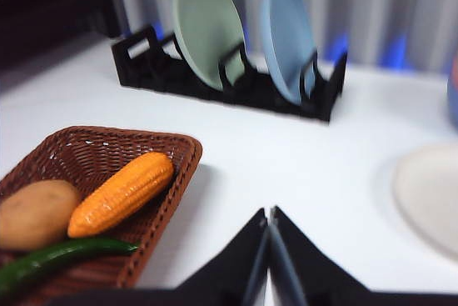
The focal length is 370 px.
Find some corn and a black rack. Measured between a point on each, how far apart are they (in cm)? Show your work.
Corn: pixel (122, 192), depth ~ 37.9 cm
Black rack: pixel (251, 91), depth ~ 64.1 cm
Gap across the image ~ 18.2 cm
Depth gap = 64.1 - 37.9 = 26.2 cm
Straight-line distance = sqrt(gap across the image**2 + depth gap**2) = sqrt(18.2**2 + 26.2**2) = 31.9 cm
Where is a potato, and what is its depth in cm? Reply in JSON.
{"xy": [34, 213], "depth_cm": 34.1}
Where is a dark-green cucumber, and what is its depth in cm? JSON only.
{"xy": [55, 257], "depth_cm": 33.8}
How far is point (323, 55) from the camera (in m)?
0.776
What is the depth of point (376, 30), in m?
0.710
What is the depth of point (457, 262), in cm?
38.5
